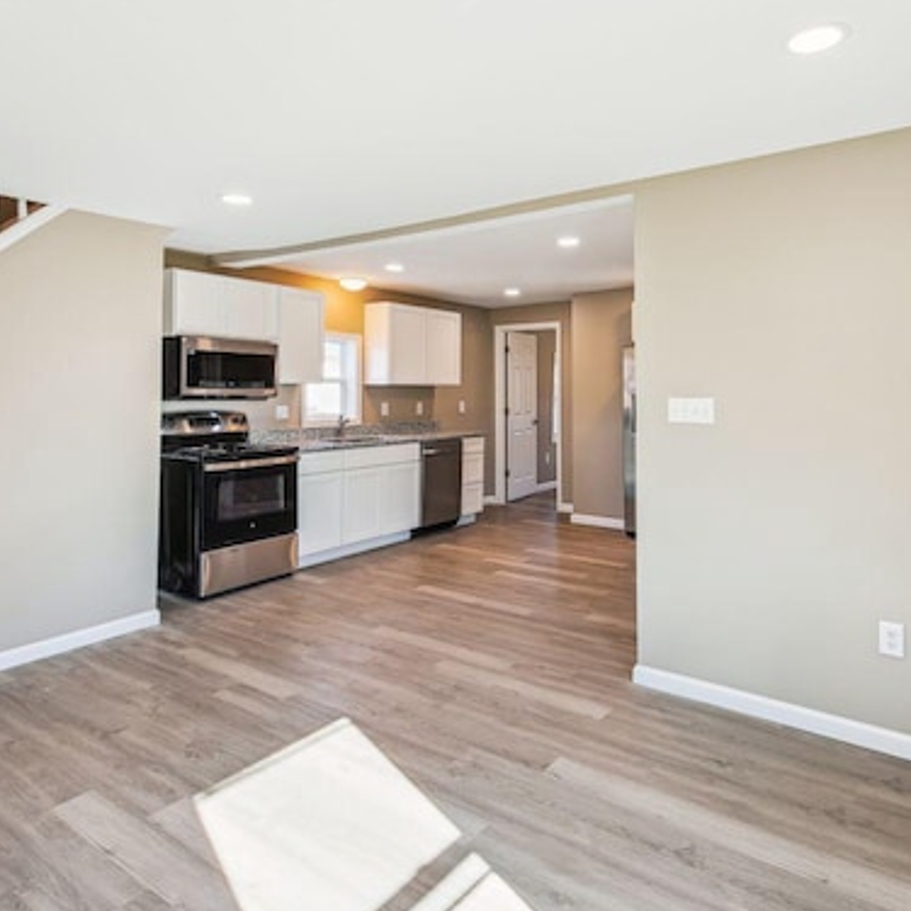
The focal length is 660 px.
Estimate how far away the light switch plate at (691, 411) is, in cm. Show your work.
Edge pixels: (667, 411), (715, 411)
Actual size ~ 21.5 cm
Size in the image = 715 - 667 = 48 px
Distance from the camera = focal length * actual size / size in the image = 660 * 21.5 / 48 = 295.6 cm
